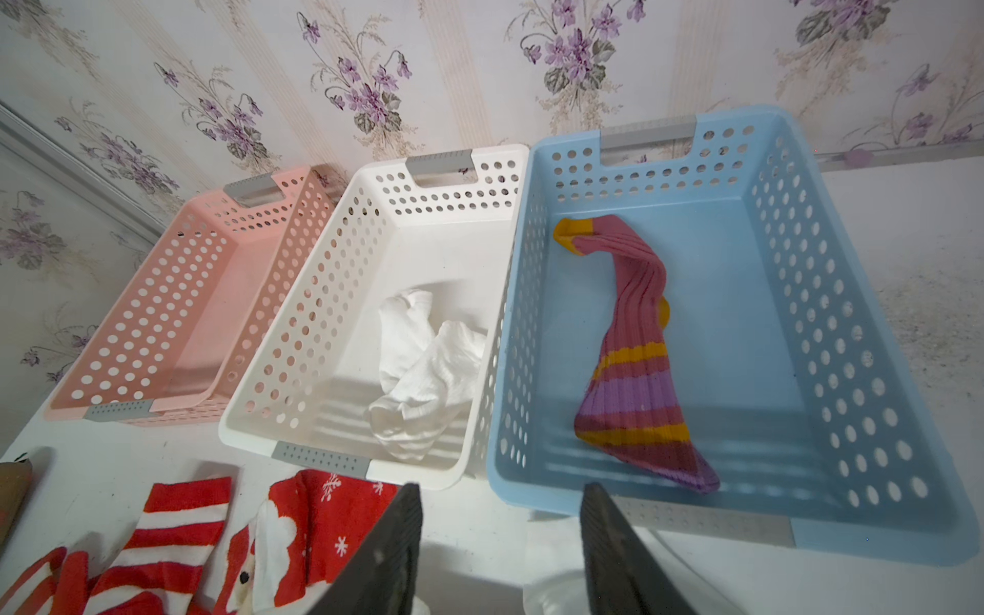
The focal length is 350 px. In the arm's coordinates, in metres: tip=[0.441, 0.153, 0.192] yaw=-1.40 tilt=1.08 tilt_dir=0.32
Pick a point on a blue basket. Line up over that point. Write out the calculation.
Blue basket: pixel (852, 340)
Spot straight below the gripper: (565, 536)
Offset right in the image ≈ 0.180 m
Offset up in the image ≈ 0.087 m
Image right, in the arm's axes = (cos(yaw), sin(yaw)) = (cos(-1.40), sin(-1.40)) = (0.170, -0.985)
Image up, in the arm's axes = (-sin(yaw), cos(yaw)) = (0.985, 0.170)
Move = offset right × image right + offset up × image up = 0.180 × (0.170, -0.985) + 0.087 × (0.985, 0.170) = (0.116, -0.163) m
Target = tip + move = (0.441, 0.153) + (0.116, -0.163) = (0.557, -0.010) m
Distance to move = √(0.116² + (-0.163)²) = 0.200 m
Lined up before moving (within 0.02 m)? 0.200 ≥ 0.02, so no
